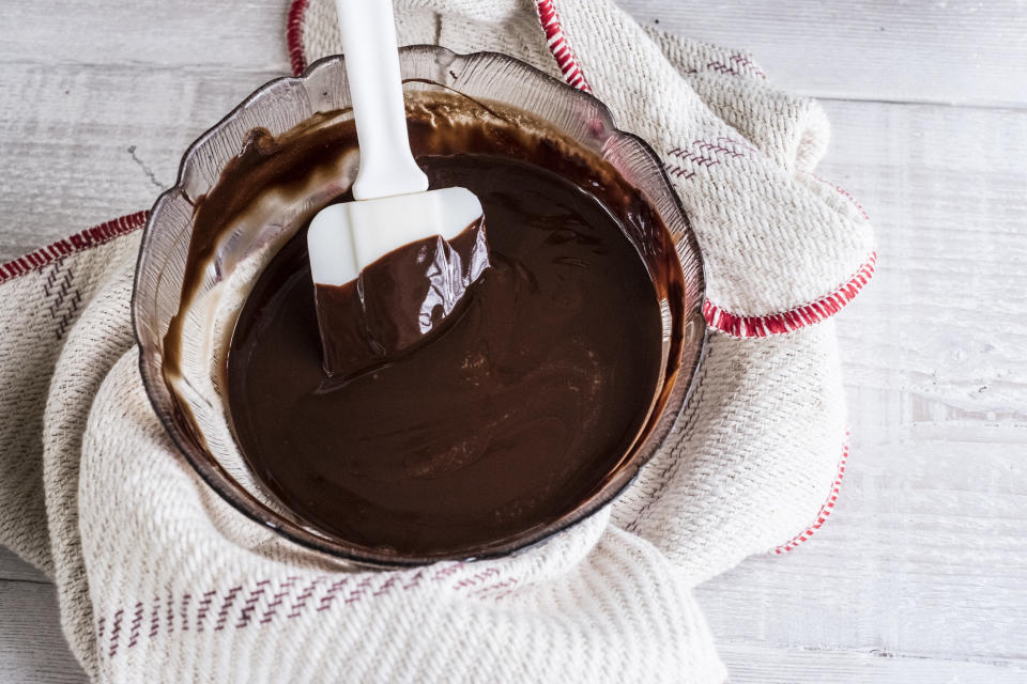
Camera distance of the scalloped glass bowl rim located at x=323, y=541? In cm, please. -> 56.0cm
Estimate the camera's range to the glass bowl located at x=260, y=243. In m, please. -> 0.656m
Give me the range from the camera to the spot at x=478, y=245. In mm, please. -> 619mm
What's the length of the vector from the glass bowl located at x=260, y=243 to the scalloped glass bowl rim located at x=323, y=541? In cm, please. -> 15.5cm
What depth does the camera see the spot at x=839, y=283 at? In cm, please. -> 62.4cm
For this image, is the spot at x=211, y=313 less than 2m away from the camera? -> Yes
